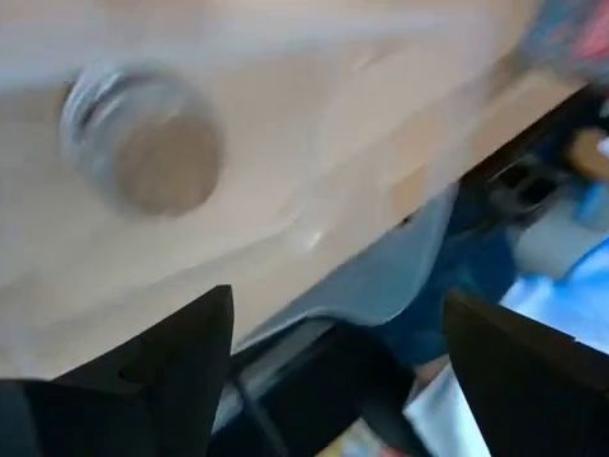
In this photo, of the spot at 272,74 and the spot at 525,207, the one closer to the camera is the spot at 272,74.
Relative to the camera, the spot at 182,227 sits at a depth of 19.7cm.
Of the spot at 72,277 and the spot at 136,359, the camera is closer to the spot at 136,359.
The picture puts the spot at 124,307 at a depth of 20.3cm.
